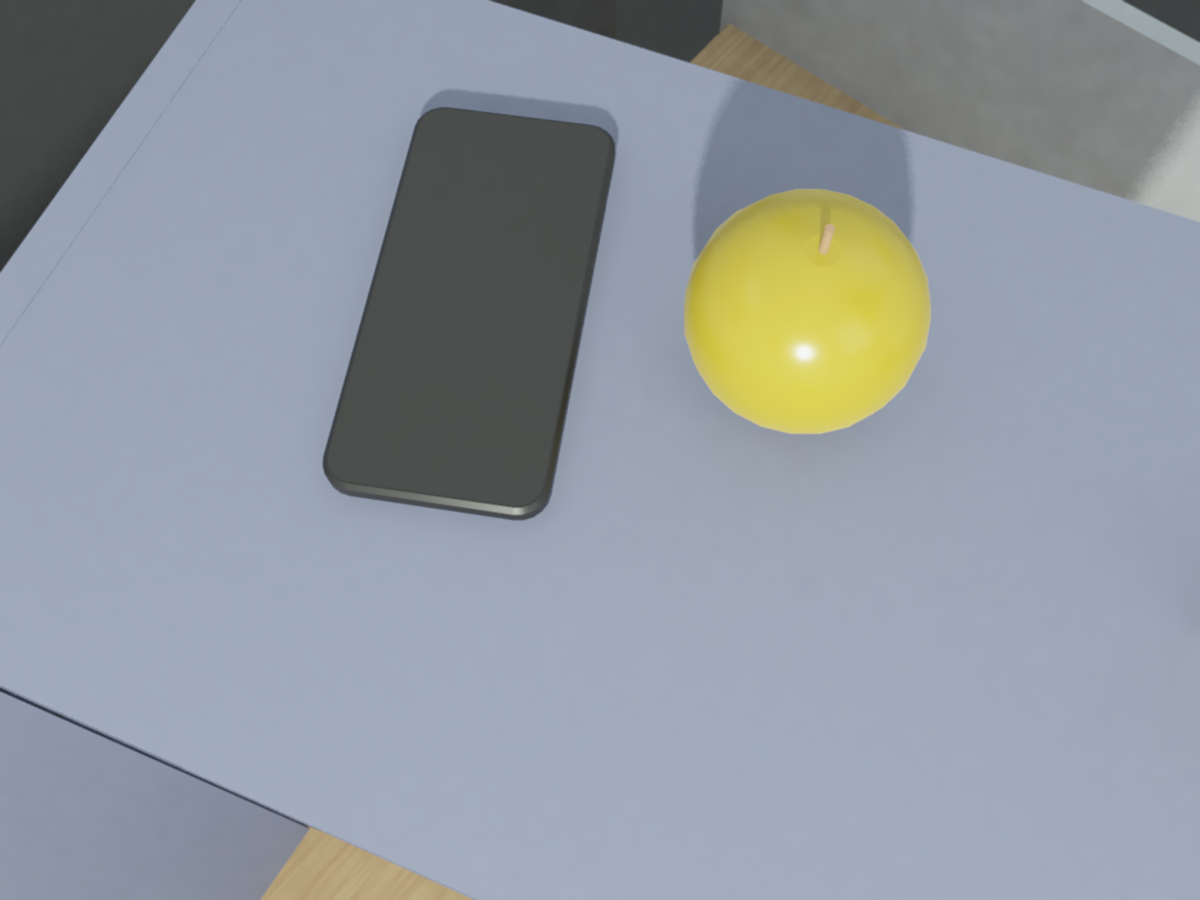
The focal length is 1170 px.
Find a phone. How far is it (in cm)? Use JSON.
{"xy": [474, 316], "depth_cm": 36.3}
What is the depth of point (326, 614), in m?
0.334
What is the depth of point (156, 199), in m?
0.392
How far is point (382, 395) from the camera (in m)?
0.353
